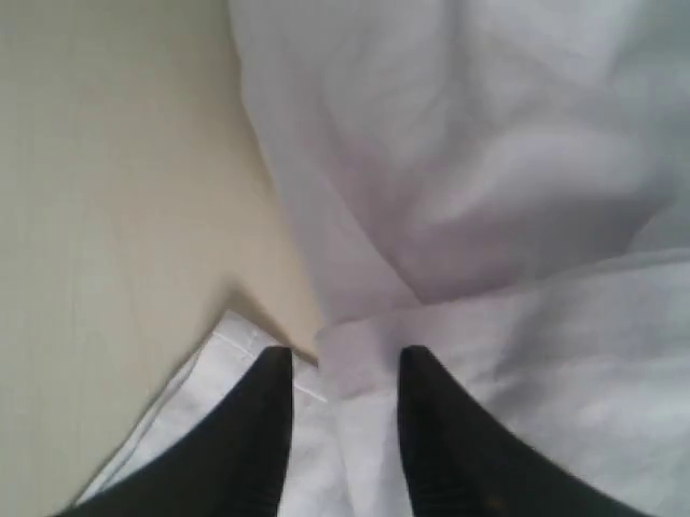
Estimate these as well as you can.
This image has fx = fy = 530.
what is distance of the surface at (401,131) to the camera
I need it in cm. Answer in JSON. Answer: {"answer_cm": 19.5}
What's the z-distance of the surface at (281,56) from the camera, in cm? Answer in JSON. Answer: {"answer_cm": 22.1}
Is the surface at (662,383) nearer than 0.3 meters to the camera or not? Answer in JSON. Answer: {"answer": true}
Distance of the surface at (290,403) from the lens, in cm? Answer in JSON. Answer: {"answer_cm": 11.1}
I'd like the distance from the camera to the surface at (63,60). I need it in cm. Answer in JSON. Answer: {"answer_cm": 23.6}
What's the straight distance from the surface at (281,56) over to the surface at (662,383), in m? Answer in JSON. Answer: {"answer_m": 0.176}
